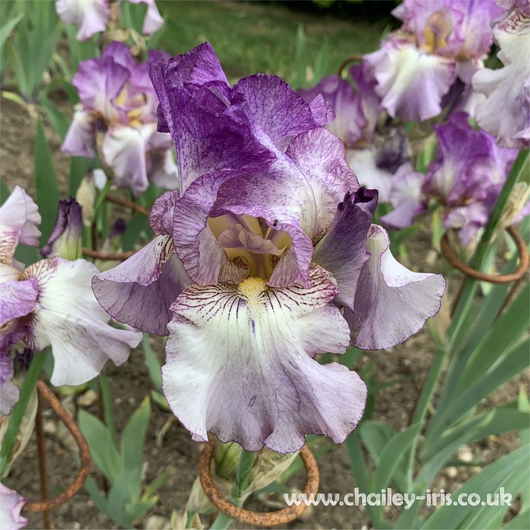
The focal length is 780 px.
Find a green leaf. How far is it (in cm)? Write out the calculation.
Pixel: (45, 183)
Opposite edges: (39, 118), (45, 244)
Span in the image = √((45 − 39)² + (244 − 118)²) = 126 px
Actual span ≈ 7.8 cm
Distance from the camera = focal length × actual span / span in the image = 780 × 7.8 / 126 = 48.3 cm
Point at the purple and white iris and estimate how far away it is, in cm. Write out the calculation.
Pixel: (261, 262)
Opposite edges: (207, 43), (296, 446)
Span in the image = √((296 − 207)² + (446 − 43)²) = 413 px
Actual span ≈ 14.7 cm
Distance from the camera = focal length × actual span / span in the image = 780 × 14.7 / 413 = 27.8 cm
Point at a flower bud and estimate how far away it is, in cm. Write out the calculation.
Pixel: (66, 232)
Opposite edges: (61, 257), (73, 199)
Span in the image = √((73 − 61)² + (257 − 199)²) = 59 px
Actual span ≈ 2.8 cm
Distance from the camera = focal length × actual span / span in the image = 780 × 2.8 / 59 = 37.0 cm
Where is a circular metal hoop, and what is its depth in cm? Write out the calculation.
Pixel: (82, 452)
Opposite edges: (46, 385), (62, 503)
Span in the image = √((62 − 46)² + (503 − 385)²) = 119 px
Actual span ≈ 5.5 cm
Distance from the camera = focal length × actual span / span in the image = 780 × 5.5 / 119 = 36.1 cm
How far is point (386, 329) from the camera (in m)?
0.289
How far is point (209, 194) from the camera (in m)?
0.272
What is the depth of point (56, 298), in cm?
33.2
